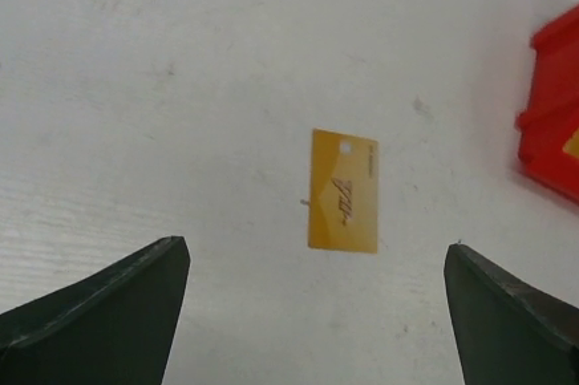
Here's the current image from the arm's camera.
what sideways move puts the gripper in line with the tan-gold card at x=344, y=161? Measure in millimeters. right: 11
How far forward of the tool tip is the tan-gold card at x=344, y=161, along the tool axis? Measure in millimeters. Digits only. 175
